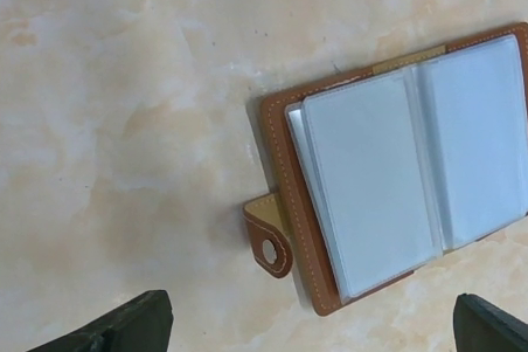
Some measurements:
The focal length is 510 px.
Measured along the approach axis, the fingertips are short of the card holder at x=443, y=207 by 0.097 m.
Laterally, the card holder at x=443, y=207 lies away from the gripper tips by 0.068 m to the right.
